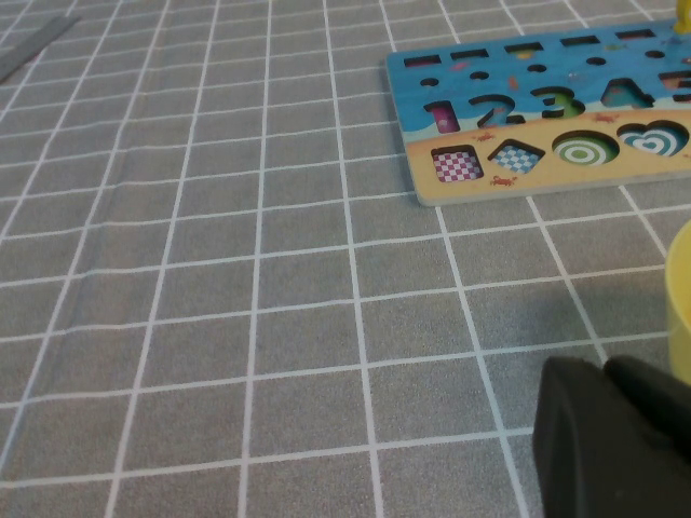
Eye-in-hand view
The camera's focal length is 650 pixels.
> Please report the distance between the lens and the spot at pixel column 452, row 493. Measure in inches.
approx. 8.6 in
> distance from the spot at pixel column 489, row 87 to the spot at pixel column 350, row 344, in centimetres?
approx. 22.0 cm
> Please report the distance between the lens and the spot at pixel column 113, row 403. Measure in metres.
approx. 0.263 m
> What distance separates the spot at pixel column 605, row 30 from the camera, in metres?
approx. 0.456 m
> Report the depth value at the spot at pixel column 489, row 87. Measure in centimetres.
approx. 41.4 cm
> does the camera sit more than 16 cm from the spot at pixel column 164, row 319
yes
